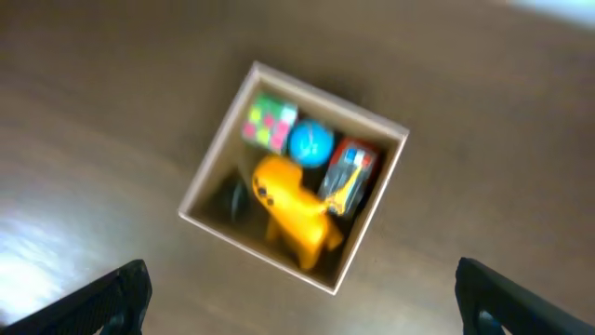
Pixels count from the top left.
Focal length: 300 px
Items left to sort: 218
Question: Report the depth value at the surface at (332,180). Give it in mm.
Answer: About 360 mm

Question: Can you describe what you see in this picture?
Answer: A blurry view from above shows an open box on a brown surface, holding a yellow-orange toy, a blue ball, a pink and green block and other small items, with dark gripper fingers at the bottom corners.

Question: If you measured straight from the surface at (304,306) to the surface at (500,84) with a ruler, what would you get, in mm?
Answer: About 430 mm

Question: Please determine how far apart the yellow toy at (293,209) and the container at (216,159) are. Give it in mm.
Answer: About 108 mm

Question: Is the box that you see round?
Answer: No, it's rectangular.

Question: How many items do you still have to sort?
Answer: I still have 218 items to sort.

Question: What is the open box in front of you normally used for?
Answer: It is normally used for holding or storing things.

